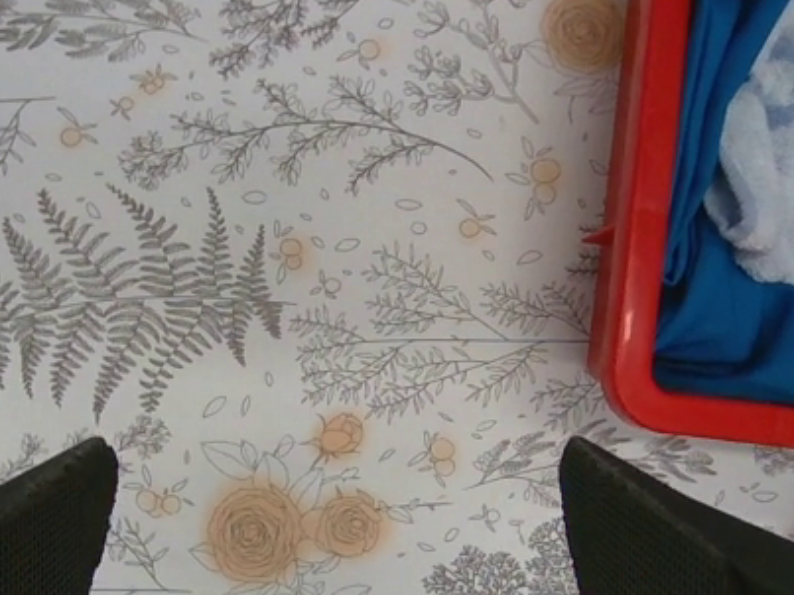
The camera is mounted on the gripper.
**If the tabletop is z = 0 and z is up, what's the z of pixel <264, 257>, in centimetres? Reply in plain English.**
Pixel <264, 257> is 0.0 centimetres above the tabletop.

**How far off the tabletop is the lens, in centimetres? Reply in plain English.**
The lens's height over the tabletop is 33.6 centimetres.

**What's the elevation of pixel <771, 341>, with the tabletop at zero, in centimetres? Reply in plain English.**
Measured up from the tabletop, pixel <771, 341> is at 4.9 centimetres.

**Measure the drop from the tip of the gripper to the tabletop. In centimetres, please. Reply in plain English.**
The fingertips are 18.7 centimetres off the tabletop.

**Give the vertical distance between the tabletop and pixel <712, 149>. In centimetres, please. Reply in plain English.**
Pixel <712, 149> is 7.2 centimetres above the tabletop.

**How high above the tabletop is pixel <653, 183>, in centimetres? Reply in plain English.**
Measured up from the tabletop, pixel <653, 183> is at 7.8 centimetres.

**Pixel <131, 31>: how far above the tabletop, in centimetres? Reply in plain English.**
Pixel <131, 31> is 0.0 centimetres above the tabletop.

